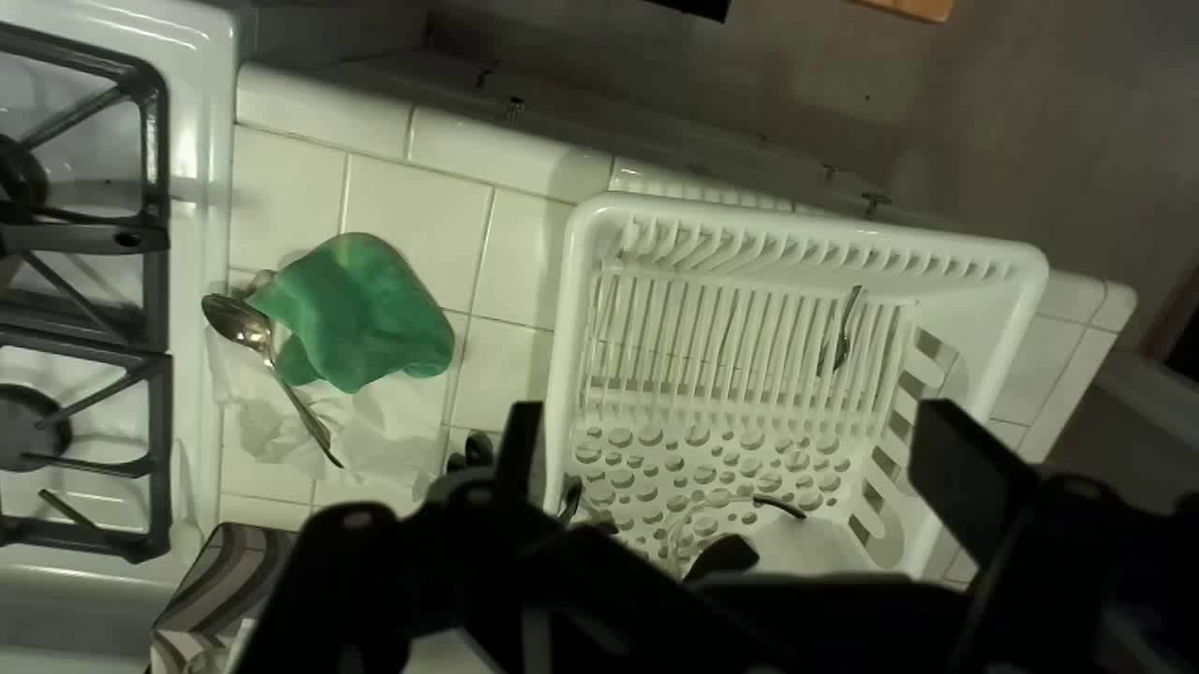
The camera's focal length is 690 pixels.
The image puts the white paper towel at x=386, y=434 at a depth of 62.2 centimeters.
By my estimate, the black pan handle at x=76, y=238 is 47.4 centimeters from the camera.
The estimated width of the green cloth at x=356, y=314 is 13.7 centimeters.
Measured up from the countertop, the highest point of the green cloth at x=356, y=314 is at 5.4 centimeters.
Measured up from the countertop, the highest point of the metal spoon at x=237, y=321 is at 2.6 centimeters.
